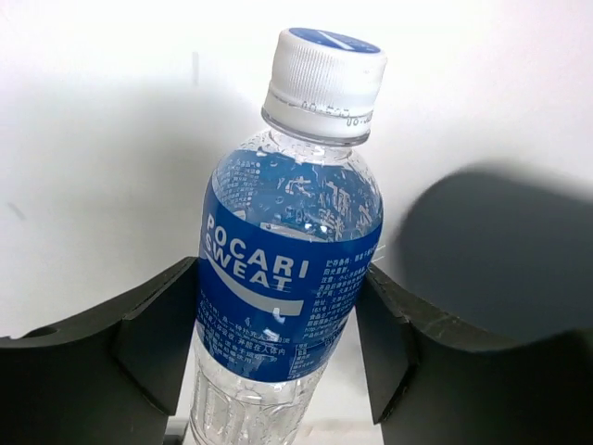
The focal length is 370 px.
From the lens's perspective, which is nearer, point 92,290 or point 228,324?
point 228,324

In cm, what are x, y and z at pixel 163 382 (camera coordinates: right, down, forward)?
(-3.7, 4.6, 10.6)

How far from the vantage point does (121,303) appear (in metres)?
0.095

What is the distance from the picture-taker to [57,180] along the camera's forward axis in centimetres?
25.2

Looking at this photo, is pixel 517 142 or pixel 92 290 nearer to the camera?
pixel 92 290

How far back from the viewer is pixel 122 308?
0.091m

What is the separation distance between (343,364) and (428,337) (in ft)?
1.150

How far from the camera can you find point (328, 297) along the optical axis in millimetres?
107

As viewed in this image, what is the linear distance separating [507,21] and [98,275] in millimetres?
380

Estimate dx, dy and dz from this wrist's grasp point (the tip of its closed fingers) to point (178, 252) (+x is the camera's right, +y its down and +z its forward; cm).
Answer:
(-8.5, 0.5, 14.6)

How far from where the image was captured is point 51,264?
274 millimetres

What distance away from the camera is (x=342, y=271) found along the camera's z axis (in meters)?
0.104

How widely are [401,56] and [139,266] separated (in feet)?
0.861

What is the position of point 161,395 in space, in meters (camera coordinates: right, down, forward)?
(-0.037, 0.049, 0.104)

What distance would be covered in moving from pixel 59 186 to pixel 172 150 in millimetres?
82

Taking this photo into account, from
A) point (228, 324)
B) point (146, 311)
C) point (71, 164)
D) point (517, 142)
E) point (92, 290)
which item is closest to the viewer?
point (146, 311)

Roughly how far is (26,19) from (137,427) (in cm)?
24.3

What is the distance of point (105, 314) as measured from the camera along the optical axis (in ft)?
0.285

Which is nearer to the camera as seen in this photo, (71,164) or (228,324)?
(228,324)

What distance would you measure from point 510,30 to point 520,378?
13.08 inches

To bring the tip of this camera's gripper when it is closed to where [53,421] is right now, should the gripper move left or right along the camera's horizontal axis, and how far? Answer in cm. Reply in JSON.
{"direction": "left", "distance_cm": 3.5}

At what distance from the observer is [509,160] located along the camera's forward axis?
1.106ft

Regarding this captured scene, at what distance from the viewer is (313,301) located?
105 mm

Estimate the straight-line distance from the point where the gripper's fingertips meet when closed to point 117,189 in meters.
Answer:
0.172

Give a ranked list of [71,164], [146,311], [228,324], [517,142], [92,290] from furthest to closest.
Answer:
[517,142]
[92,290]
[71,164]
[228,324]
[146,311]

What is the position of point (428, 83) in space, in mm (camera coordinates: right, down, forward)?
(111, -113, 288)

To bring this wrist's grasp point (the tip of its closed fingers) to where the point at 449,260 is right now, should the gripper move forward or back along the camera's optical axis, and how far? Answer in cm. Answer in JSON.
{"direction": "forward", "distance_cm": 11.9}
